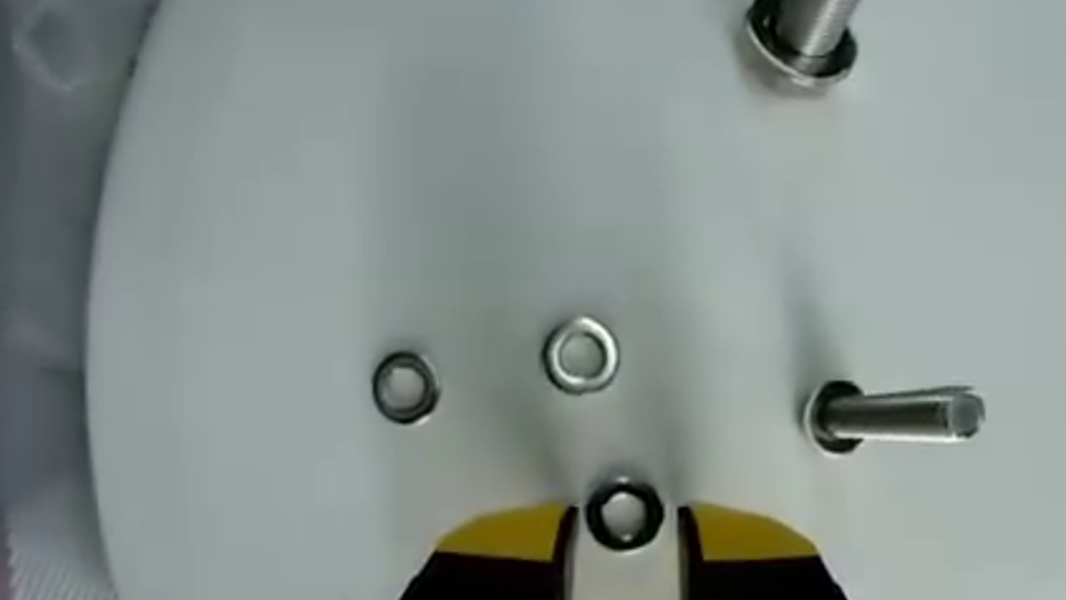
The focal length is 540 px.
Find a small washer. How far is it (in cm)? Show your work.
Location: (578, 331)
Edge pixels: (547, 373), (613, 341)
Size in the image = √((613 - 547)² + (373 - 341)²) = 73 px
Real size ≈ 1.8 cm
Distance from the camera = focal length × real size / size in the image = 540 × 1.8 / 73 = 13.3 cm
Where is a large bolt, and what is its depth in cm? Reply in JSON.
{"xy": [797, 23], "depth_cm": 13.1}
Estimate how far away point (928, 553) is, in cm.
11.5
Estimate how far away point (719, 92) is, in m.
0.15
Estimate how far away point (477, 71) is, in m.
0.15
